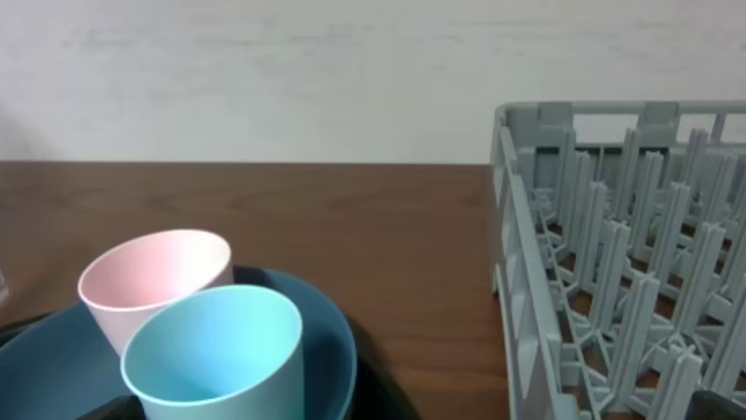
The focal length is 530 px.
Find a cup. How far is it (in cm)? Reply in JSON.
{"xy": [166, 265], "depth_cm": 29.6}
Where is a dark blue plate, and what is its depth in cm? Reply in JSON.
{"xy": [47, 380], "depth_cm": 28.7}
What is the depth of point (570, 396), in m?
0.182
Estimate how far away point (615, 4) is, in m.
0.509
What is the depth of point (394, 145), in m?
0.607
